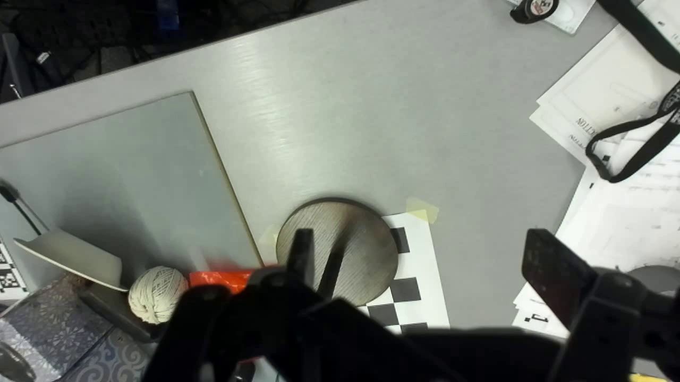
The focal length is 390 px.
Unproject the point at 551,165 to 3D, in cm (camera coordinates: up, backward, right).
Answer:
(3.0, -45.3, 24.4)

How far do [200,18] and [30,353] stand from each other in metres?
0.943

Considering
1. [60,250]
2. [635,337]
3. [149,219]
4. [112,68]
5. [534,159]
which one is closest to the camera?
[635,337]

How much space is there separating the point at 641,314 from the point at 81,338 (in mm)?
686

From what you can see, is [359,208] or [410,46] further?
[359,208]

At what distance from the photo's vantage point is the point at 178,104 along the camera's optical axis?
48.9cm

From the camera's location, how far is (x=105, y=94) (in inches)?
19.93

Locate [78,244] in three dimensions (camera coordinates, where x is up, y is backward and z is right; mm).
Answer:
(-72, -529, -356)

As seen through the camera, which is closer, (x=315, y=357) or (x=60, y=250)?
(x=315, y=357)

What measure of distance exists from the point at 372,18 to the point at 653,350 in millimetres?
387

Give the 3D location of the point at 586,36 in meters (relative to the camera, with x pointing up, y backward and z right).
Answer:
(0.158, -0.397, 0.250)

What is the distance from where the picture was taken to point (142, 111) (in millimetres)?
502

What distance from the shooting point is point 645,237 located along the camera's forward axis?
47.3 cm

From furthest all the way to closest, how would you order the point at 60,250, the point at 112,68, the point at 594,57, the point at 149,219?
the point at 112,68, the point at 149,219, the point at 60,250, the point at 594,57

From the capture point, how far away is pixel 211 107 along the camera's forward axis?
0.486 m

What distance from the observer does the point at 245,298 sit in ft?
0.375

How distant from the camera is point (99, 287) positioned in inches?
22.79

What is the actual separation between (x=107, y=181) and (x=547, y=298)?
58.3 cm

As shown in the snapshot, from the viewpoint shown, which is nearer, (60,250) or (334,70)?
(334,70)

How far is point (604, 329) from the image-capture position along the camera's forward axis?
0.286ft

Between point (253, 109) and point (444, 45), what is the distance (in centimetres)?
23.4

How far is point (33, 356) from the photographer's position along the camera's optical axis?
52.6cm

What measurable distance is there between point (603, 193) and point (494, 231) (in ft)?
0.423
